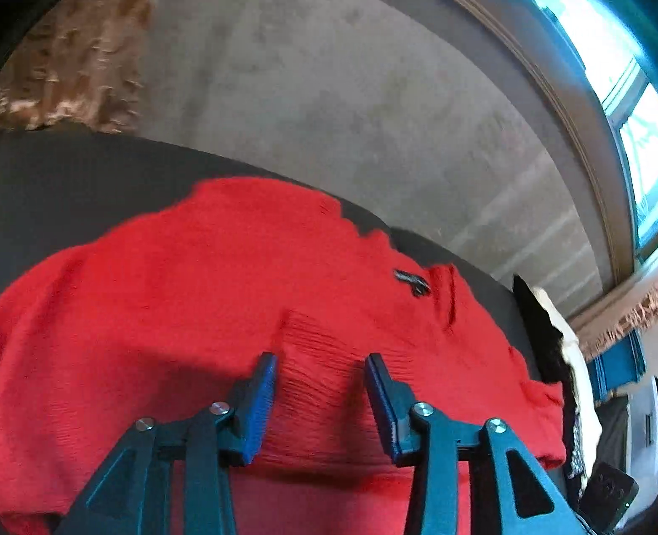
What is the distance between the camera and the point at (197, 113)? (in millimetres)
Answer:
230 mm.
What is the distance between the camera and the point at (211, 76)? (in millimetres)
Answer:
199 mm.
What is the distance between the camera and the point at (266, 86)? (in millimetres)
Answer:
218 mm.
What is the distance between the camera and the point at (221, 111)? (in millimetres)
Answer:
234 mm.
What is the distance between the camera and the point at (353, 92)? (in millimetres)
Answer:
229 mm.
What is the distance between the camera and the point at (285, 124)? (in millimetres)
Answer:
255 mm.
How far does the point at (404, 439) lie from the point of view of this shot? (in millimetres)
Answer:
About 65 mm.
What's the spatial distance between the point at (266, 86) and the point at (404, 439)? (in millimetres)
Answer:
~299 mm
